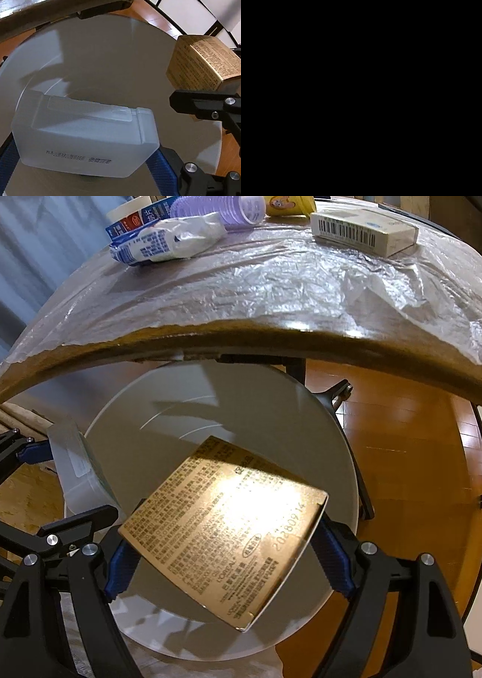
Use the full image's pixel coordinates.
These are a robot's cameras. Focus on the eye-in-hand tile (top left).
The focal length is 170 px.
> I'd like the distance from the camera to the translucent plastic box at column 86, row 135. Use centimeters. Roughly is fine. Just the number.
8
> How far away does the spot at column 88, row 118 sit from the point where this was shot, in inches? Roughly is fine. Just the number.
3
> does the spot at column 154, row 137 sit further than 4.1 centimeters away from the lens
Yes
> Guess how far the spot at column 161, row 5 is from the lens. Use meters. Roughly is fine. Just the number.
1.22
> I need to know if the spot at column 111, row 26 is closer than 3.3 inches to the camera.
No
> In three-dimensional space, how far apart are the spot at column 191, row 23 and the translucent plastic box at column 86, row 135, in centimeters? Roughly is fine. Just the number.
132
